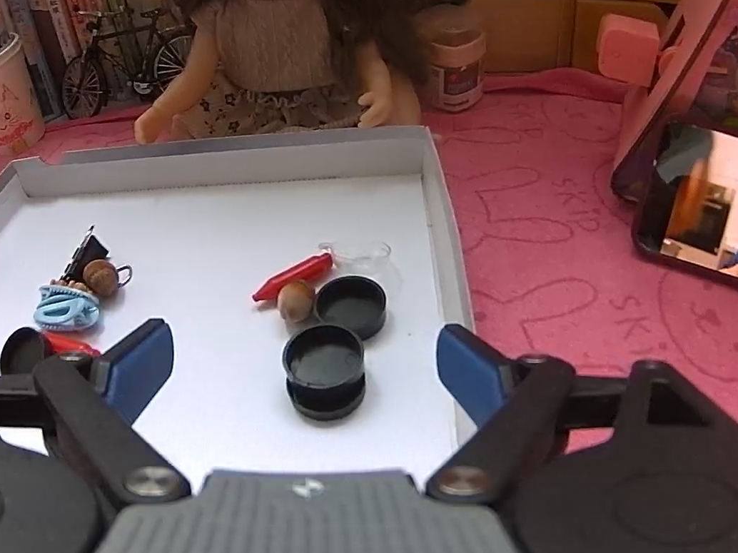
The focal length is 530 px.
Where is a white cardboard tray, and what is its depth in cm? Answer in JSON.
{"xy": [207, 218], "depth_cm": 32.3}
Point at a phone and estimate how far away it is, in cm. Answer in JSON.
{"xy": [734, 208], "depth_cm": 21.6}
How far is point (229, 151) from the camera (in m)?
0.335
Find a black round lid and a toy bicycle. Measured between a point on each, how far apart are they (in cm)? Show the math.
Black round lid: pixel (353, 302), depth ≈ 25.0 cm
Toy bicycle: pixel (167, 44), depth ≈ 45.2 cm
Offset across the image ≈ 24.1 cm
Depth offset = 45.2 − 25.0 = 20.2 cm
Total distance = √(offset across the image² + depth offset²) = √(24.1² + 20.2²) = 31.4 cm
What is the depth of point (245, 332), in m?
0.251
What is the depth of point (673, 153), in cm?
23.2
